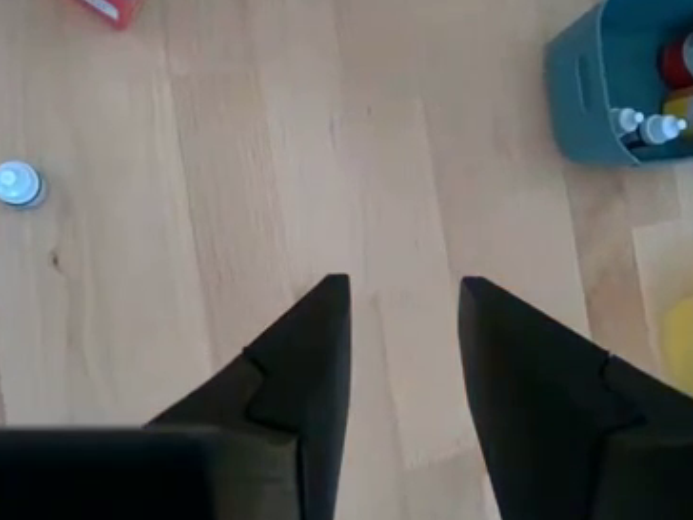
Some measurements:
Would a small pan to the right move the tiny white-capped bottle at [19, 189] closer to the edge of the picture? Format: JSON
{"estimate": "yes"}
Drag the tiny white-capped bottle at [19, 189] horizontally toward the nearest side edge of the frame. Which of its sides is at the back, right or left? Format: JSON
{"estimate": "right"}
